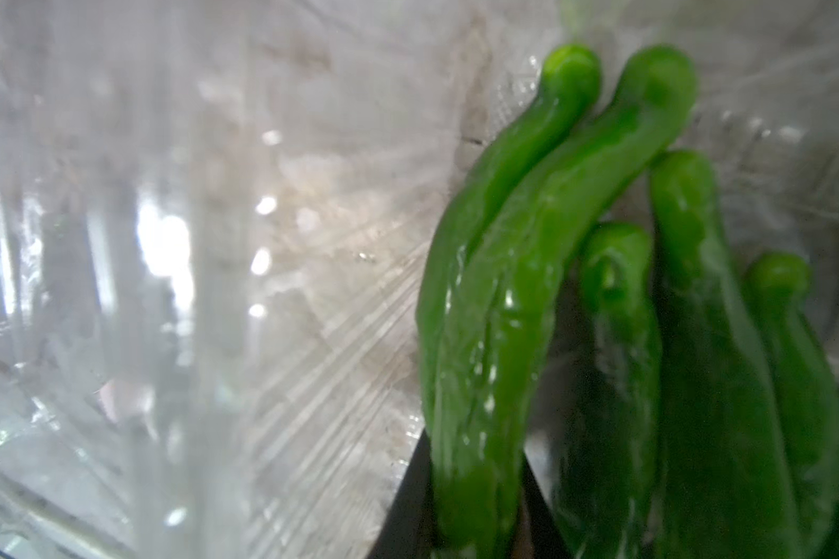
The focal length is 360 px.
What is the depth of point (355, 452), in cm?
10.9
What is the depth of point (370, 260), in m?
0.089
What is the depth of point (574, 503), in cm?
8.4
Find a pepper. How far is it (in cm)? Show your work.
Pixel: (481, 364)
Opposite edges: (437, 524), (634, 55)
Apparent size = √((634 − 437)² + (524 − 55)²) = 509 px
True size ≈ 9.0 cm
Distance = focal length × true size ÷ apparent size = 360 × 9.0 ÷ 509 = 6.4 cm
